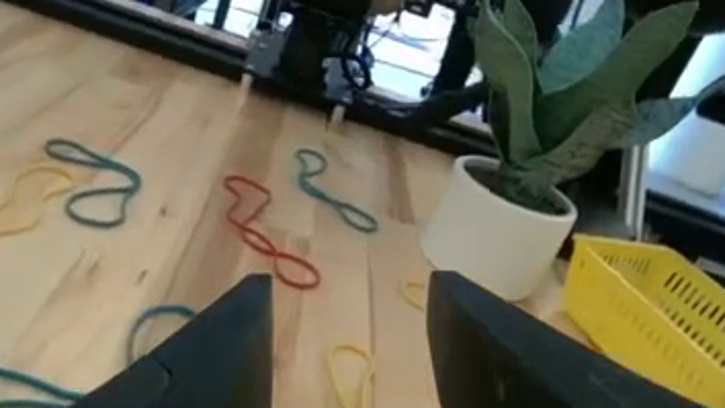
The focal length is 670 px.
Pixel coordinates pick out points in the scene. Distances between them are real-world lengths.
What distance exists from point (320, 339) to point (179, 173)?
18.9cm

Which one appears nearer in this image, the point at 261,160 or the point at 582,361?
the point at 582,361

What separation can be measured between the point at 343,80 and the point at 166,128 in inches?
10.67

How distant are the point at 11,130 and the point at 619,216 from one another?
580 mm

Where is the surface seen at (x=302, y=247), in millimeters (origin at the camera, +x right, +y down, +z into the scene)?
(-43, 30, 465)

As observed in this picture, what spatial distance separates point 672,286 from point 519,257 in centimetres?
14.9

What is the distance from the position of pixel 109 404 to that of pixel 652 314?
44.1cm

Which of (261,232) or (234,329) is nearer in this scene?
(234,329)

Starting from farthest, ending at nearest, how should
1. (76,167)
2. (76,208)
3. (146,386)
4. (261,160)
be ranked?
(261,160)
(76,167)
(76,208)
(146,386)

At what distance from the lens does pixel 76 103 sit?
1.745 ft

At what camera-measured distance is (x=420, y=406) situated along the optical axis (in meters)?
0.363

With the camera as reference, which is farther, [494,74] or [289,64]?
[289,64]

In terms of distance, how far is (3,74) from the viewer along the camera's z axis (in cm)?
52.6

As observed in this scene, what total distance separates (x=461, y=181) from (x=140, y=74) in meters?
0.345

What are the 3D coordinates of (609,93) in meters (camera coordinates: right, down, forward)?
(0.152, -0.069, 0.425)

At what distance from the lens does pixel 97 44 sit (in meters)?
0.674

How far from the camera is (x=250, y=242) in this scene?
443 millimetres

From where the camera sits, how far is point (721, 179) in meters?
4.448

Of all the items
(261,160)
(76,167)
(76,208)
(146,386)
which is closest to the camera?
(146,386)

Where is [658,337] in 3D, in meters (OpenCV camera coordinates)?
(0.187, 0.084, 0.443)

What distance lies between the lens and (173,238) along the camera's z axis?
1.353ft

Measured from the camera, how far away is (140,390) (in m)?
0.065

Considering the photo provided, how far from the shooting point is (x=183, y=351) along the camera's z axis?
7.5 centimetres
